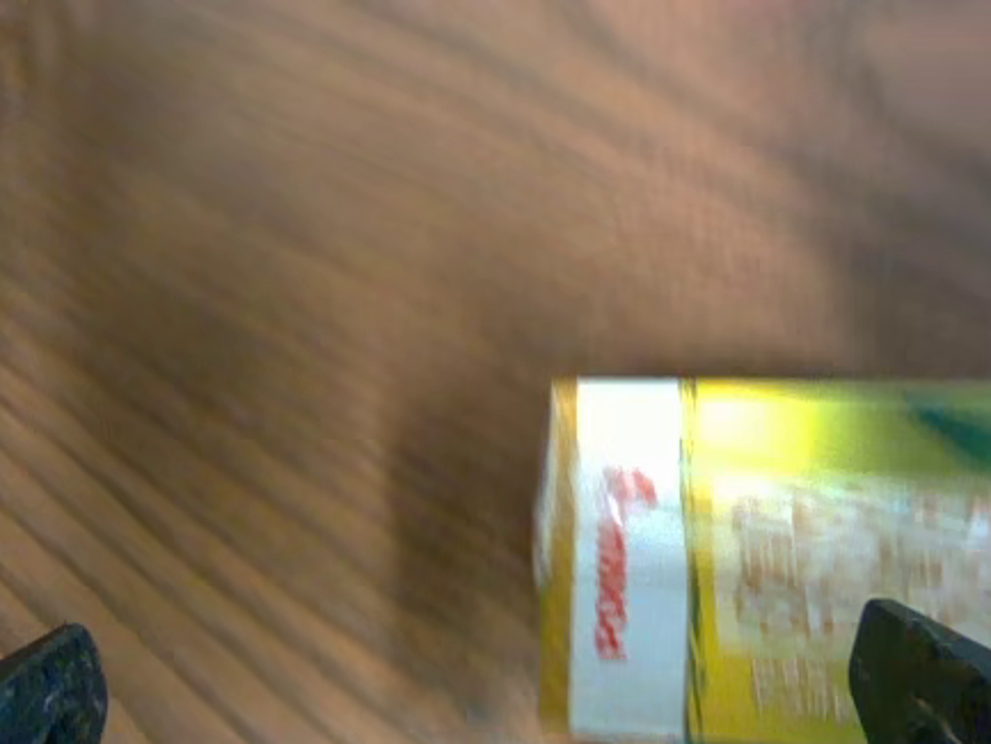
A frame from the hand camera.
| shift to point the gripper at the box at column 754, row 502 | 1.8 inches to the right / 0.4 inches up |
| approach-axis distance from the gripper tips to the box at column 754, row 502 | 1.1 inches |
